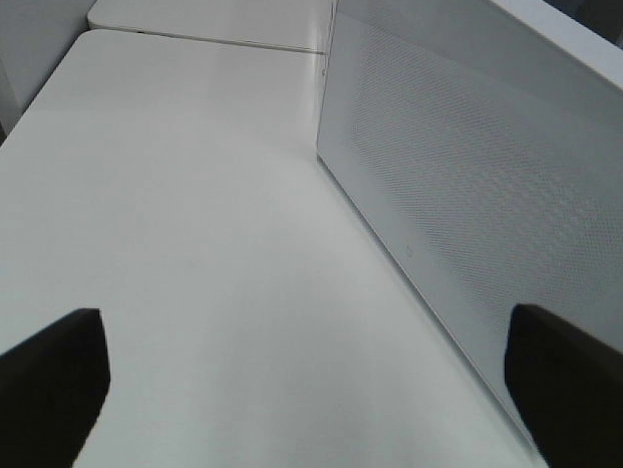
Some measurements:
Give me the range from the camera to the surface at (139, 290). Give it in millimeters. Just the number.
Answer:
407
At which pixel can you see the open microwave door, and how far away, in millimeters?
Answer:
No open microwave door in view
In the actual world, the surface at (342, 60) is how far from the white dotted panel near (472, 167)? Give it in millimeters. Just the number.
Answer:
168
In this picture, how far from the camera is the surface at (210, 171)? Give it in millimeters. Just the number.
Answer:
504
